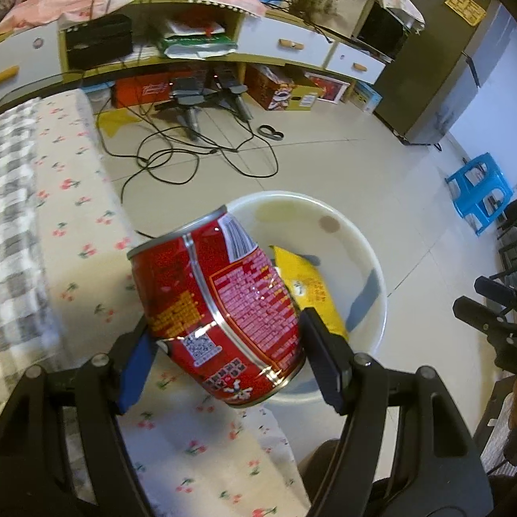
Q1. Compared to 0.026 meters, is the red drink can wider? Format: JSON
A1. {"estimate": true}

